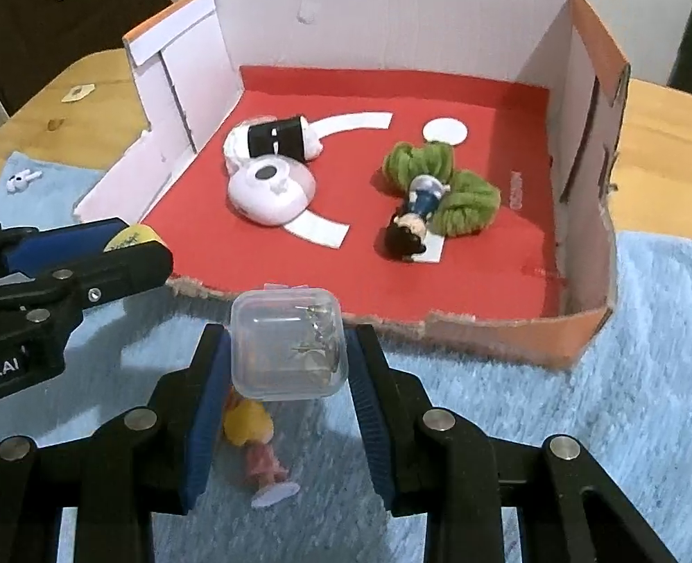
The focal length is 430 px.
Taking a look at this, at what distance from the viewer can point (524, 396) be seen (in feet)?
0.595

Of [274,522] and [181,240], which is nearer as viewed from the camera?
[274,522]

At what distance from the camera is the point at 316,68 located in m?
0.313

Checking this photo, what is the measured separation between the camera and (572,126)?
0.231 metres

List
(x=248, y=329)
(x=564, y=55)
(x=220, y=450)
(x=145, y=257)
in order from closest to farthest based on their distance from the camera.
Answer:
(x=248, y=329)
(x=145, y=257)
(x=220, y=450)
(x=564, y=55)

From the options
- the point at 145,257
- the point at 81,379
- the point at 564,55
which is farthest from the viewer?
the point at 564,55

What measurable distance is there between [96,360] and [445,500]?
21.7cm

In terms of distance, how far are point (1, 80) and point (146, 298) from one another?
110.8cm

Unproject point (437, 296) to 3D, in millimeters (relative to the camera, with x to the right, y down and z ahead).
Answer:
(45, 8, 208)

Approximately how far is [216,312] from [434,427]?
0.171 metres

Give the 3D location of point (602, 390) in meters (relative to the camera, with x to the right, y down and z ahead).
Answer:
(0.124, 0.055, 0.175)

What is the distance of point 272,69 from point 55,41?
1.118 m

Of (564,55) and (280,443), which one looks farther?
(564,55)

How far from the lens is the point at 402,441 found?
0.250ft

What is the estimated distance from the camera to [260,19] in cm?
28.7

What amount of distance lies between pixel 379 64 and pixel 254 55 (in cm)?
10.7

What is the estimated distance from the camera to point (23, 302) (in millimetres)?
98

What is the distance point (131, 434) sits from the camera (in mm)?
67

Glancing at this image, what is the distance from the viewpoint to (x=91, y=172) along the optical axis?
0.312 m

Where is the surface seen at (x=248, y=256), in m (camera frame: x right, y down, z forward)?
(-0.055, -0.014, 0.238)

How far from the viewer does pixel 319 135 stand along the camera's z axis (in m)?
0.303

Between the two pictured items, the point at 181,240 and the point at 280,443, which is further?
the point at 181,240

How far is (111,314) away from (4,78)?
3.632 ft
